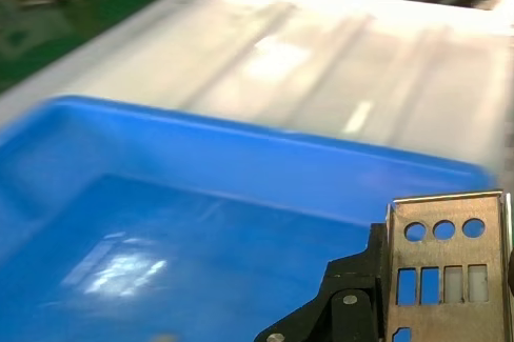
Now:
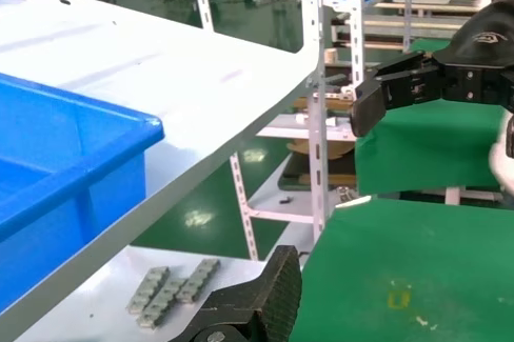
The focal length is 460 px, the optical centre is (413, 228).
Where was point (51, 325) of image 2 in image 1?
hidden
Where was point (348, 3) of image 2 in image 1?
out of view
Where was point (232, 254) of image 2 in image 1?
hidden
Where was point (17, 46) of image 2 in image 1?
[238, 60]
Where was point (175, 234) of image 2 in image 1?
hidden
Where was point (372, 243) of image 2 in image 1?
out of view
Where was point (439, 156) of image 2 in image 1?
out of view
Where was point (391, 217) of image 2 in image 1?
out of view
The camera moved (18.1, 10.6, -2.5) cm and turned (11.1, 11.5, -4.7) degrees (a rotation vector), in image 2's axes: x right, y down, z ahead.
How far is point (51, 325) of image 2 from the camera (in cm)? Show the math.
Match in image 1: hidden, so can't triangulate
Estimated depth ≈ 74.5 cm
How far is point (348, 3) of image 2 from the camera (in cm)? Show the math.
Match in image 1: out of view, so can't triangulate
Estimated depth ≈ 124.9 cm
